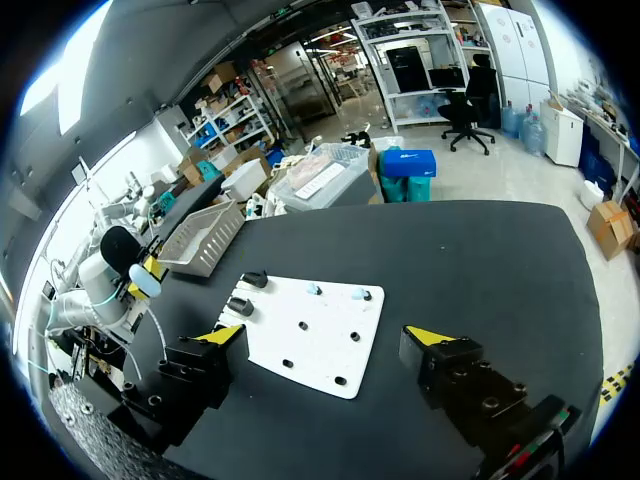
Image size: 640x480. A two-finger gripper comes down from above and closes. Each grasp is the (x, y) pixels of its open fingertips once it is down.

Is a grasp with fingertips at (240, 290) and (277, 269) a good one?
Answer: Yes

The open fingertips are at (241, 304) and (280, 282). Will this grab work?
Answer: No

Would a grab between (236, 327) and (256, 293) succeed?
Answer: Yes

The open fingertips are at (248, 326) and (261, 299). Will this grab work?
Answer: Yes

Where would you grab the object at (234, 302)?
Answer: [[234, 323], [254, 295]]

